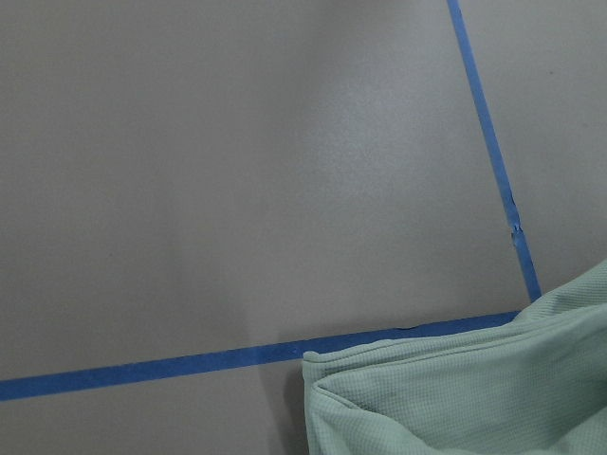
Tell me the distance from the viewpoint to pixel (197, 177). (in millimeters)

The depth is 269 millimeters.

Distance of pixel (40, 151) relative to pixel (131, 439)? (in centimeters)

16.9 centimeters

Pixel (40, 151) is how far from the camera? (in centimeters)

Its depth is about 25.5 centimeters.

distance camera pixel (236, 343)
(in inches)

Maybe 9.7 inches.

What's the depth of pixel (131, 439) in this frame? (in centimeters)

Estimated at 22.4 centimeters.

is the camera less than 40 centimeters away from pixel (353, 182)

Yep.

